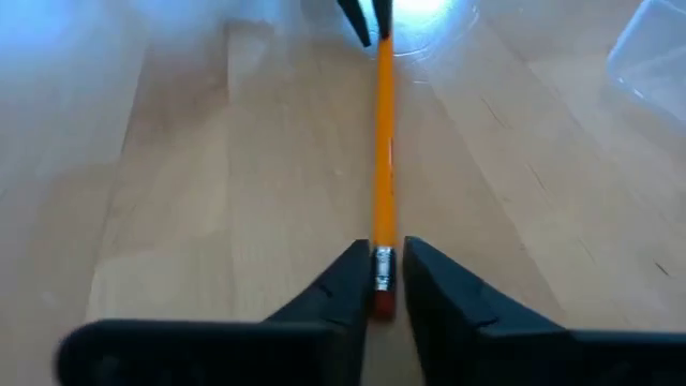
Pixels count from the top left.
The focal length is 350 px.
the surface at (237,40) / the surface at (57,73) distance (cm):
8.2
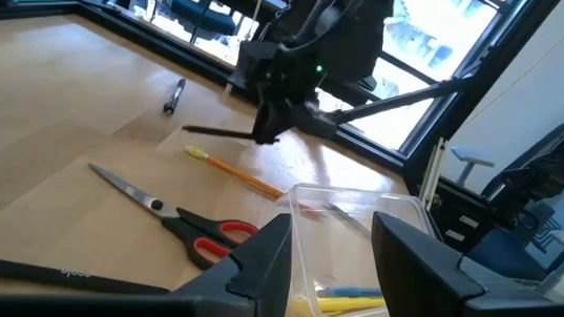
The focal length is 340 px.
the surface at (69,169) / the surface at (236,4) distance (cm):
77.6
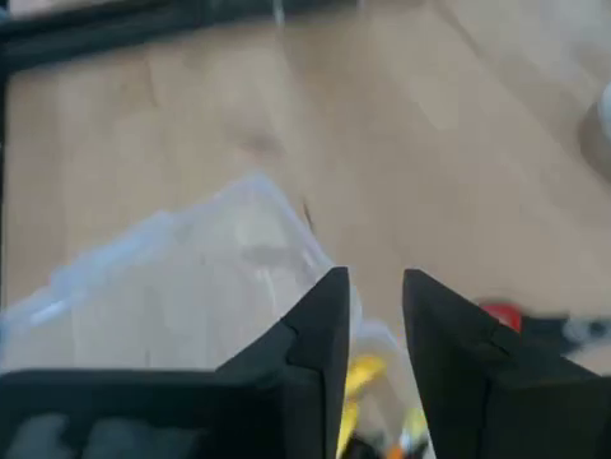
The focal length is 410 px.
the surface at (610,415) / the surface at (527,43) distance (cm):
51.4
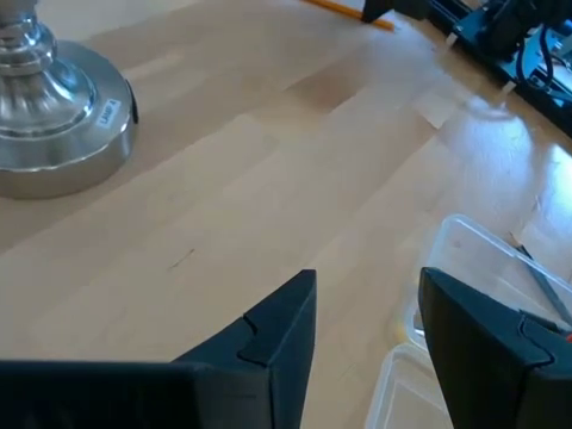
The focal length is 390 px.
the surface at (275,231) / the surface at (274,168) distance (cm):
6.3
